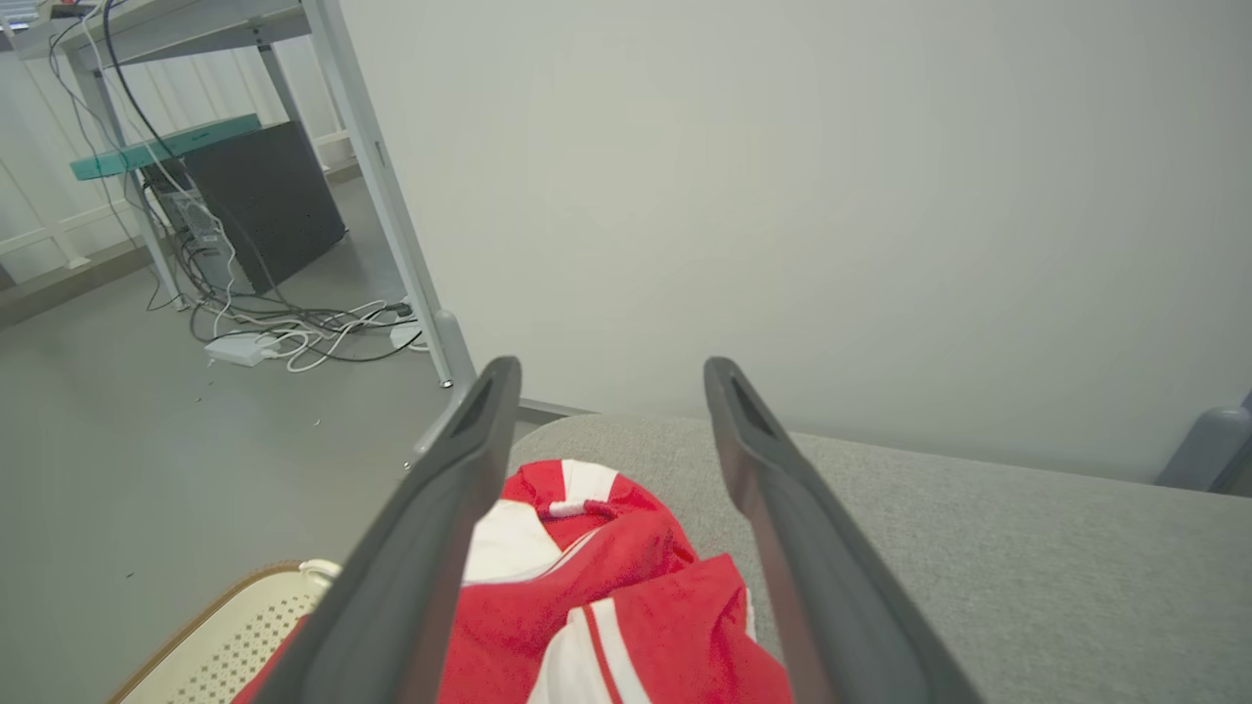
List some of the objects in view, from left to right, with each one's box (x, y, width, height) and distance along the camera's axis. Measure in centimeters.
- teal box: [70, 114, 190, 67], 111.7 cm
- beige plastic basket: [108, 560, 232, 144], 45.3 cm
- black computer tower: [143, 121, 202, 173], 147.1 cm
- white power strip: [205, 332, 73, 35], 117.4 cm
- white power strip: [389, 318, 34, 31], 115.7 cm
- red and white cloth: [440, 460, 350, 244], 18.3 cm

